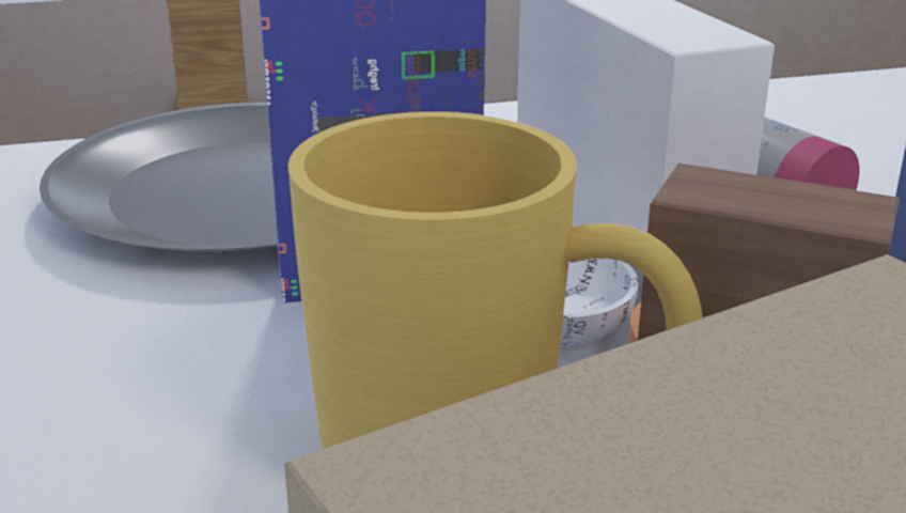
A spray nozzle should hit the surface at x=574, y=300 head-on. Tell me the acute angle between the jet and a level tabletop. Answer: 90°
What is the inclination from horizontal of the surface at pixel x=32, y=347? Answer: 0°
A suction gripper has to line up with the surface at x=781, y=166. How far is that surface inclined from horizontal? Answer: 57°
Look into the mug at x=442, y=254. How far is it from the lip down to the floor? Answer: 97 mm
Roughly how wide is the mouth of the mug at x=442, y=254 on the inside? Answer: 71 mm
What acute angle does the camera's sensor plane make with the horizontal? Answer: 63°
